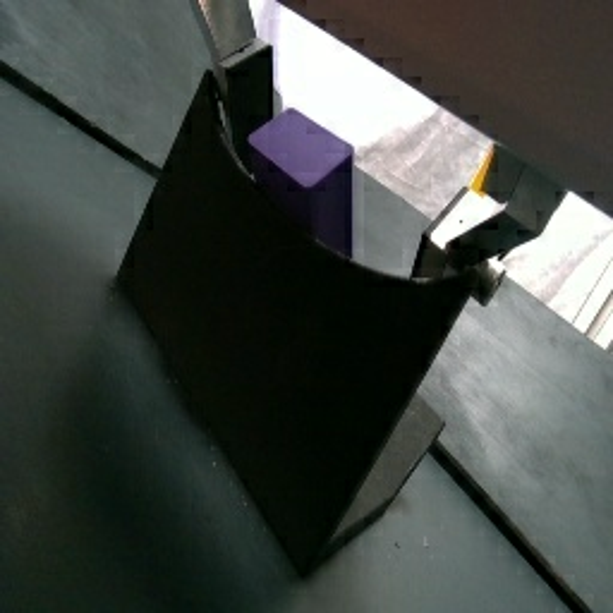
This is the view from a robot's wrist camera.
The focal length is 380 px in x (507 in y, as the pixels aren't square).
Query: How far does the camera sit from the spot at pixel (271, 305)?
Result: About 11.8 centimeters.
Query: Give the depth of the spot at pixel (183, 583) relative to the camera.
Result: About 7.4 centimeters.
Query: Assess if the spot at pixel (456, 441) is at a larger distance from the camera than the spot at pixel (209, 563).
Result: Yes.
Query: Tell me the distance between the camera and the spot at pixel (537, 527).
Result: About 26.5 centimeters.
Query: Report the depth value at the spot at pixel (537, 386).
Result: About 33.2 centimeters.
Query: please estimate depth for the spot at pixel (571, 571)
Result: About 25.2 centimeters.
